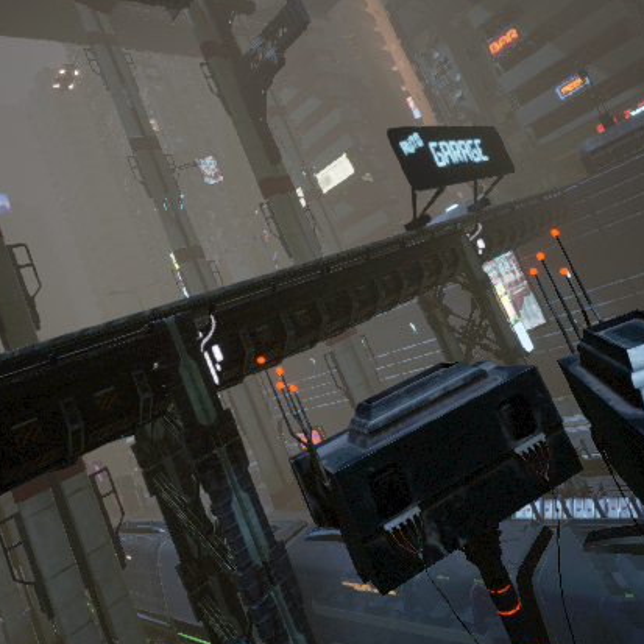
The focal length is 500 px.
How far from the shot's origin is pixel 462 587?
13446 millimetres

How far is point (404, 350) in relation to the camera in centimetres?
4039

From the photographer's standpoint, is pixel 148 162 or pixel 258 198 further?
pixel 258 198

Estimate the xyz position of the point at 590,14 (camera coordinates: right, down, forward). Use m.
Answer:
(18.93, -21.74, 33.15)

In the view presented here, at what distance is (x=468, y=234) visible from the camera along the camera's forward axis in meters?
21.1

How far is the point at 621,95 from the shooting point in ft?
110

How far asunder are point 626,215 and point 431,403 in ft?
91.3

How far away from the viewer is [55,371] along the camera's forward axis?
8.59 m

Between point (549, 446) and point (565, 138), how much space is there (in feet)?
133

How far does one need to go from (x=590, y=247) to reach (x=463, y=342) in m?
13.7

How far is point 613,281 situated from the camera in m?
29.4

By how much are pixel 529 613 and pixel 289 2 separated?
26.5 metres

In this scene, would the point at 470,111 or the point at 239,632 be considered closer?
the point at 239,632

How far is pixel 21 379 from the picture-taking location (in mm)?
8228

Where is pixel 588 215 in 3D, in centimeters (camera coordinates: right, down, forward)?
(1546, -629, 2875)

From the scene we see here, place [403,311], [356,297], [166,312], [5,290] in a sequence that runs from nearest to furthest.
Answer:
1. [166,312]
2. [356,297]
3. [5,290]
4. [403,311]

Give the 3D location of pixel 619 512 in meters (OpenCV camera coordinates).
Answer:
(10.35, 6.46, 18.60)

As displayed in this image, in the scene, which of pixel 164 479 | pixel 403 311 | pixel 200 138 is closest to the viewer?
pixel 164 479

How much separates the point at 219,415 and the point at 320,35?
5559 cm

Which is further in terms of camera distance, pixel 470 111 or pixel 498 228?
pixel 470 111

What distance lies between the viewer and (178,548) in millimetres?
12517

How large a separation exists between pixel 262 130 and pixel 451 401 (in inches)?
1011

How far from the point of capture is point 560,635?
10.0 metres
